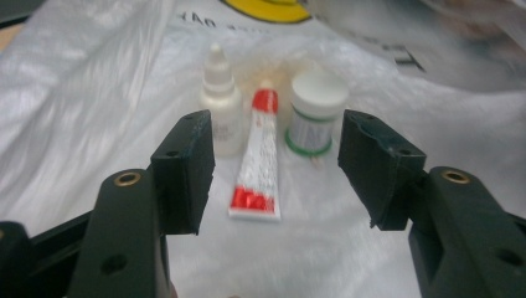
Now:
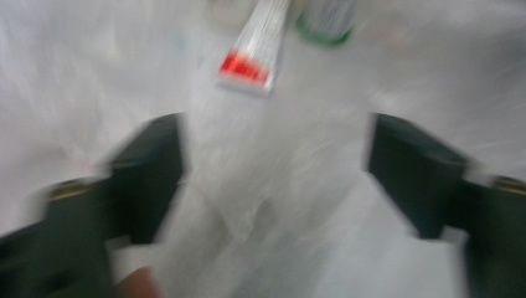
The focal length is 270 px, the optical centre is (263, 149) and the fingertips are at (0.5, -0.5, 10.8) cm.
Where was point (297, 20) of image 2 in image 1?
[284, 134]
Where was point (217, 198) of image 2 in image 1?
out of view
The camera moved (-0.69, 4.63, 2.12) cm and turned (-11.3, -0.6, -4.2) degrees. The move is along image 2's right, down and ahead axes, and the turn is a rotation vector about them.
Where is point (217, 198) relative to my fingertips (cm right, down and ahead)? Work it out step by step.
Same point in image 1: out of view, so can't triangulate
Depth by eye ≈ 12.7 cm
Right of the camera = (x − centre x) × depth / focal length = (217 − 263) × 12.7 / 270 = -2.2 cm
Down from the camera = (y − centre y) × depth / focal length = (198 − 149) × 12.7 / 270 = 2.3 cm
Offset = (right, down, depth) − fingertips = (-2.2, 2.3, 12.7) − (0.5, -0.5, 10.8) = (-2.7, 2.8, 1.9) cm
Is that point where the fingertips would close? no
